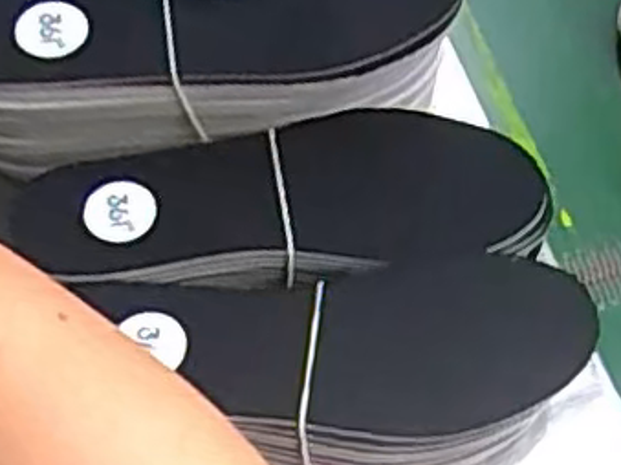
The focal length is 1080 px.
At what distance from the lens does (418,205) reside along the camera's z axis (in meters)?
0.451

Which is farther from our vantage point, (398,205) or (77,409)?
(398,205)

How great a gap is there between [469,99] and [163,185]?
0.170m

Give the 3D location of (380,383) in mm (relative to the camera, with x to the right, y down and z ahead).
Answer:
(27, 58, 416)

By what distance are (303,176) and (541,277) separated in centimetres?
10.8

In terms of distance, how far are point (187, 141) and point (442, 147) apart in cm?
10.9

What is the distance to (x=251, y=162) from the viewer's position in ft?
1.534

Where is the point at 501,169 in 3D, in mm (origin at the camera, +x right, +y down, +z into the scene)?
(81, -27, 455)

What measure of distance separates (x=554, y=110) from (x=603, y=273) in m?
0.134

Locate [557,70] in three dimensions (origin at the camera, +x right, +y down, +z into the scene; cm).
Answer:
(14.0, -9.3, 60.1)

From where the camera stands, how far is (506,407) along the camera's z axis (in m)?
0.402

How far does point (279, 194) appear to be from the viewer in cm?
45.4

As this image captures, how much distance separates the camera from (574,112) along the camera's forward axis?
0.603 metres

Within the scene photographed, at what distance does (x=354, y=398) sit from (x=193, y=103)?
0.139 meters

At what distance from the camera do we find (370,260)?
1.454ft

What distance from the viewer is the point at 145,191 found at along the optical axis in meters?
0.456

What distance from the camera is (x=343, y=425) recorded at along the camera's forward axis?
409 millimetres

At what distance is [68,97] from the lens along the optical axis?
45.1cm

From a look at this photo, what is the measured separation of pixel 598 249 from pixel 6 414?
331 mm
